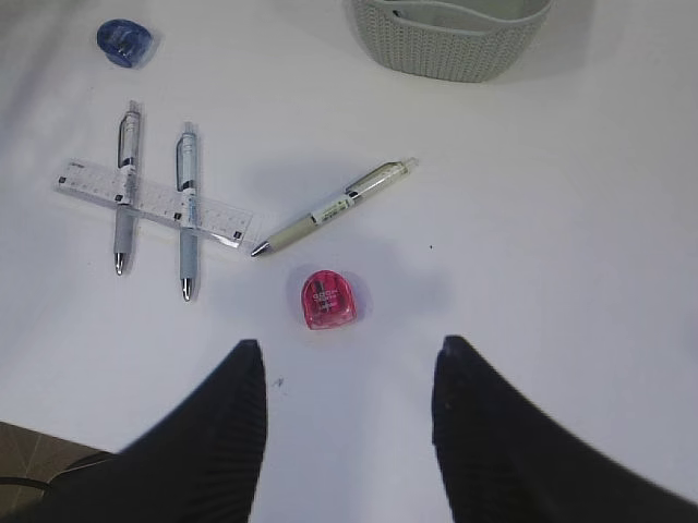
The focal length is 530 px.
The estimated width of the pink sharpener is 4 centimetres.
